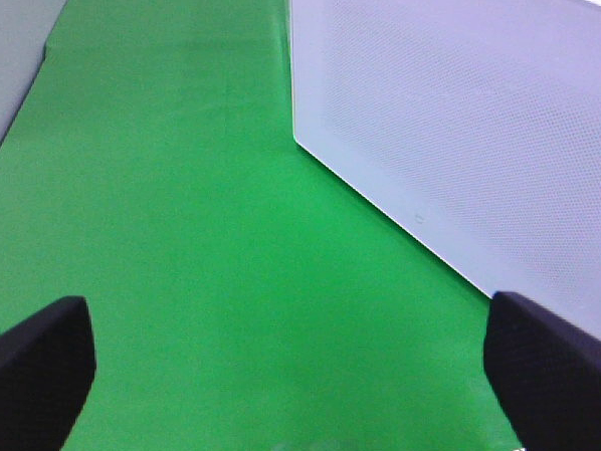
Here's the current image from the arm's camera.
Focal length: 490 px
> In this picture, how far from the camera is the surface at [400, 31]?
The surface at [400, 31] lies at roughly 339mm from the camera.
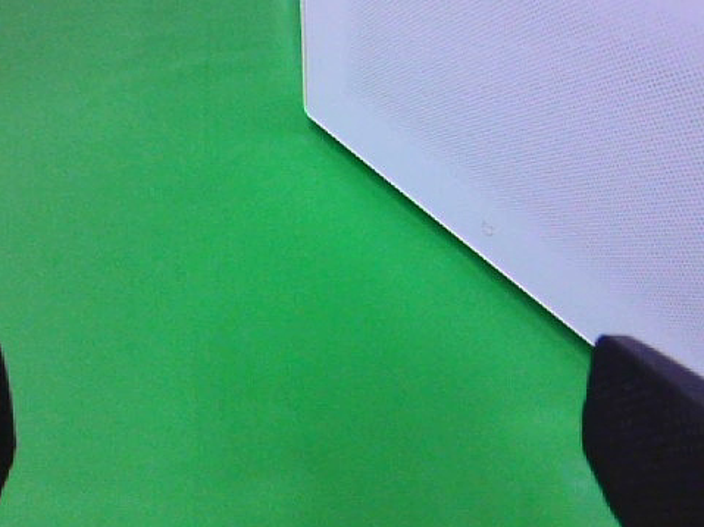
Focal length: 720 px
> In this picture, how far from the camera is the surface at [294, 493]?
The surface at [294, 493] lies at roughly 379mm from the camera.
